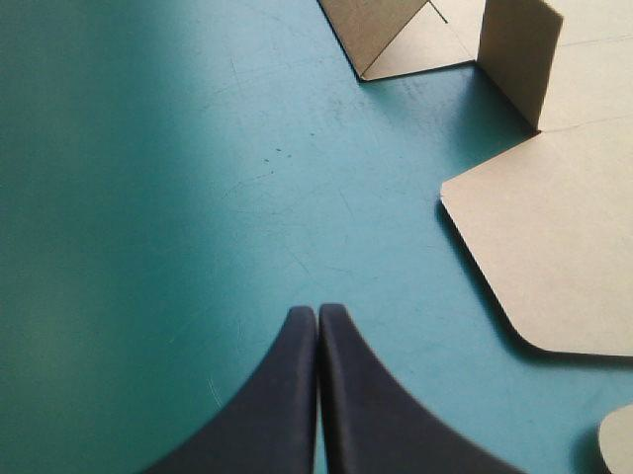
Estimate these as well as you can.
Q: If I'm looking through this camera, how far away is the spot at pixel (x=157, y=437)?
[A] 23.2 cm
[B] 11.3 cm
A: A
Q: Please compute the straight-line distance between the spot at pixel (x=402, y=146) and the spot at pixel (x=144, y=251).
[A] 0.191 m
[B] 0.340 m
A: A
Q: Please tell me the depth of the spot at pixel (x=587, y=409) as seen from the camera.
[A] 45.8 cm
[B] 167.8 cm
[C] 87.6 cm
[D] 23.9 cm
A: D
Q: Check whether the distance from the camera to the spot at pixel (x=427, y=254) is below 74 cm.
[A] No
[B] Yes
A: B
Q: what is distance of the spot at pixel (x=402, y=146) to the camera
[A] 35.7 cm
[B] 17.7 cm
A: A
